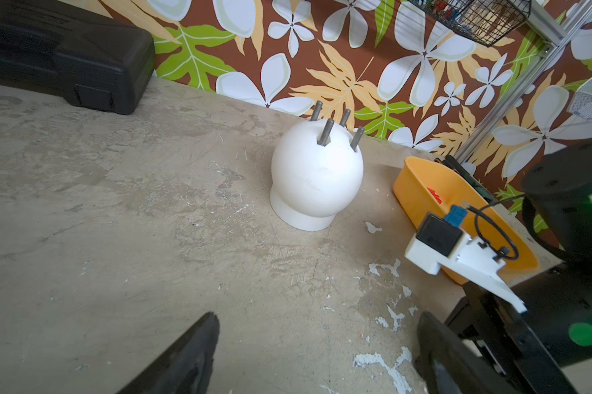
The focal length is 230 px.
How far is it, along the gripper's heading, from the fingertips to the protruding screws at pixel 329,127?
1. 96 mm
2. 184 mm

2

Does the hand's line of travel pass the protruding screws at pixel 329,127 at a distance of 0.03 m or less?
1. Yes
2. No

2

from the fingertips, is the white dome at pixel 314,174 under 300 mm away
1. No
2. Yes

2

